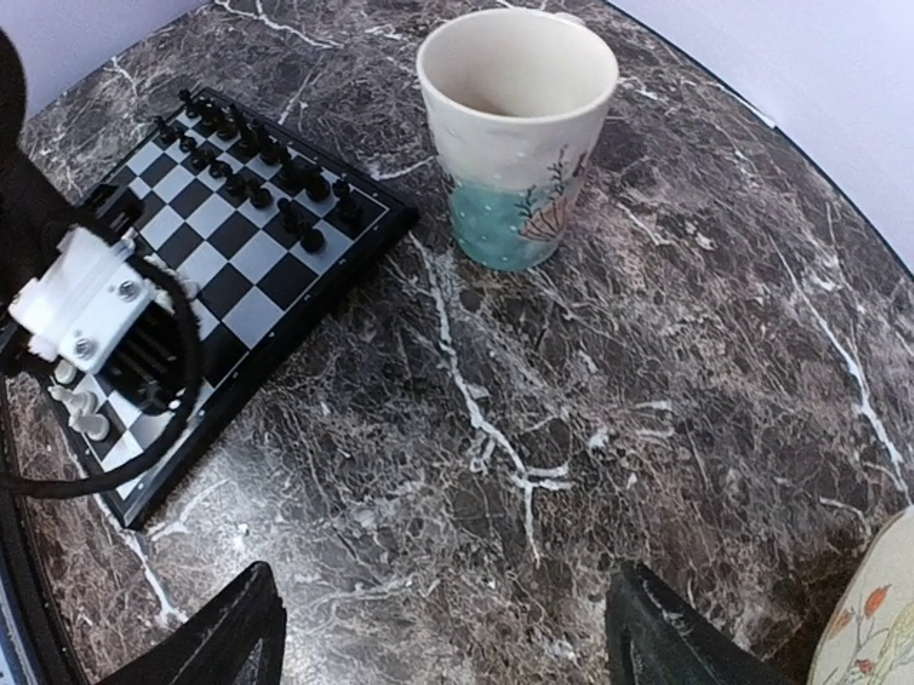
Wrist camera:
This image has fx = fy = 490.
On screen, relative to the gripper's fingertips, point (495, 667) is lower.
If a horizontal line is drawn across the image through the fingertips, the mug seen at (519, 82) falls above it.
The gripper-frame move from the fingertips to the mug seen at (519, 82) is 4.0 cm right, 11.3 cm up and 21.7 cm forward.
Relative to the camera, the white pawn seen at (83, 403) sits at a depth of 26.8 cm.
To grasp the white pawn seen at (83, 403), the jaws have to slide left.
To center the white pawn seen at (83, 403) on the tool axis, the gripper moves 24.4 cm left and 6.4 cm down.
